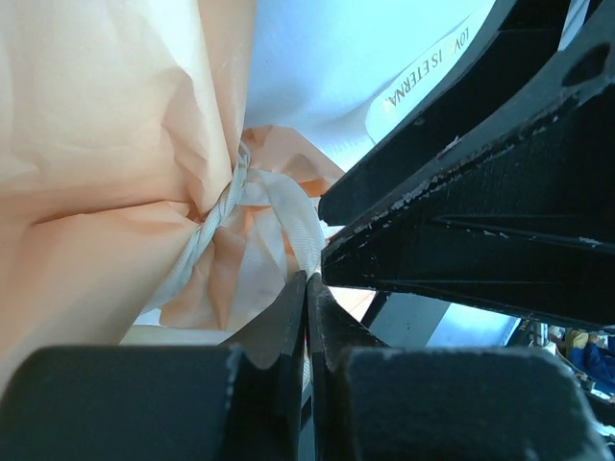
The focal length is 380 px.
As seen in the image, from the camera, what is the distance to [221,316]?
138 millimetres

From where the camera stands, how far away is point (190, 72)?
0.093 m

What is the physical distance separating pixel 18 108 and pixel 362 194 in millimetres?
108

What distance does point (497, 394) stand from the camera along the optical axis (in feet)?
0.100

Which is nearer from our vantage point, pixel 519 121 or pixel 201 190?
pixel 519 121

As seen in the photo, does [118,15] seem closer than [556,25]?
Yes

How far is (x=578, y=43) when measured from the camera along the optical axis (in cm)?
7.6

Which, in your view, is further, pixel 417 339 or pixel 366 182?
pixel 417 339

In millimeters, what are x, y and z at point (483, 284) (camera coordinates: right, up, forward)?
(49, -13, 105)

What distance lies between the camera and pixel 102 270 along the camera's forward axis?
0.110 meters

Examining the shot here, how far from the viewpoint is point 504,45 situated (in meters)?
0.118

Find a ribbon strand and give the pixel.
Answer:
(291, 213)

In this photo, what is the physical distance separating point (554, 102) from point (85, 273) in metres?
0.125

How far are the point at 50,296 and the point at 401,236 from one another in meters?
0.098

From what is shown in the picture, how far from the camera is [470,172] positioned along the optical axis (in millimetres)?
88

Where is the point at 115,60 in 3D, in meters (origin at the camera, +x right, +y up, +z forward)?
(-0.043, 0.039, 0.082)

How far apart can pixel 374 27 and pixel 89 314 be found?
0.671ft

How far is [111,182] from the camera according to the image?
0.358ft
